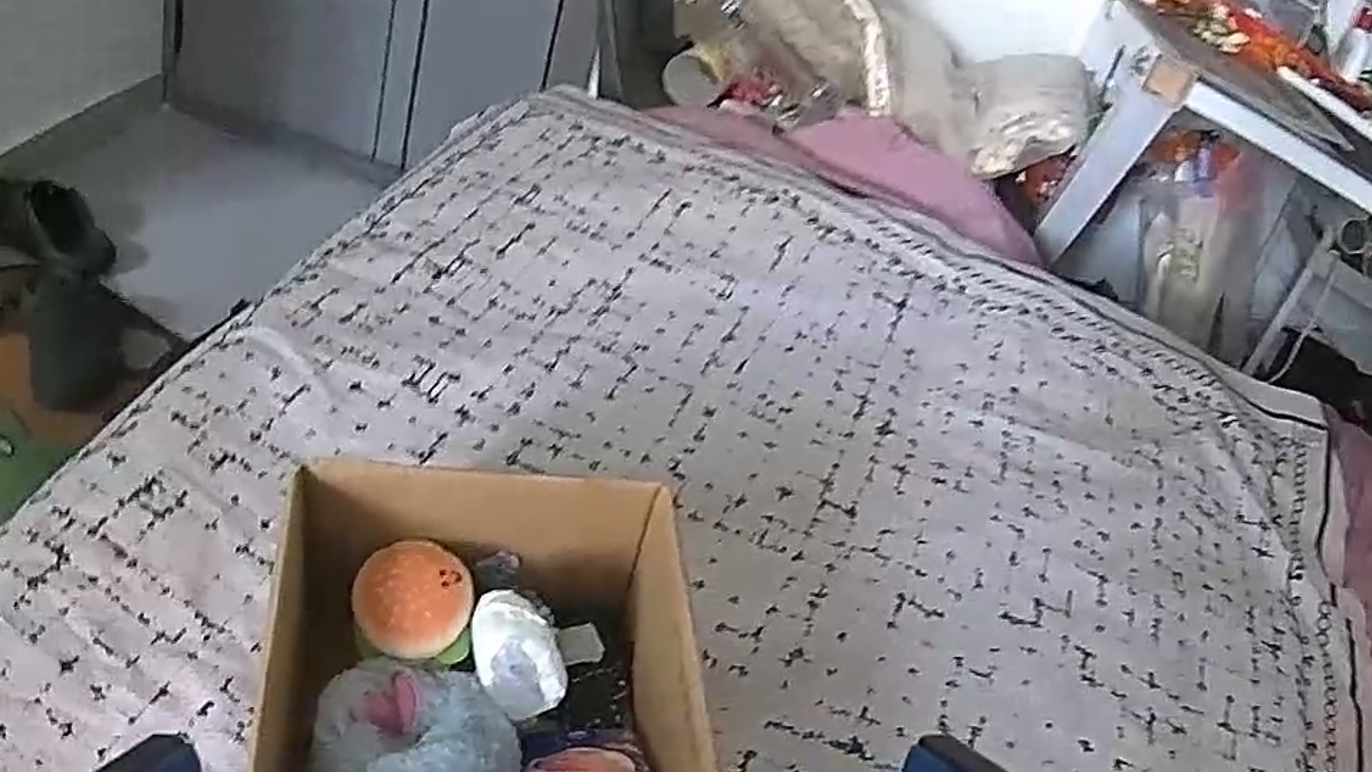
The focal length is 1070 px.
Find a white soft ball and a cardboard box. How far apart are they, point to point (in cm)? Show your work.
White soft ball: at (516, 653), depth ≈ 39.5 cm
Cardboard box: at (683, 679), depth ≈ 38.1 cm
Gap across the image ≈ 6.1 cm
Depth gap = 39.5 − 38.1 = 1.4 cm
Total distance = √(gap across the image² + depth gap²) = √(6.1² + 1.4²) = 6.3 cm
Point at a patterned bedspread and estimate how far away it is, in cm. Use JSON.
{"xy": [924, 393], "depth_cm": 67.8}
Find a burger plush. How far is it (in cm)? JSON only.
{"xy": [411, 597], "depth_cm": 41.6}
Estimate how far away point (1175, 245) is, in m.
1.048
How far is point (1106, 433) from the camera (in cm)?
68.7
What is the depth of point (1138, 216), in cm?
109.6
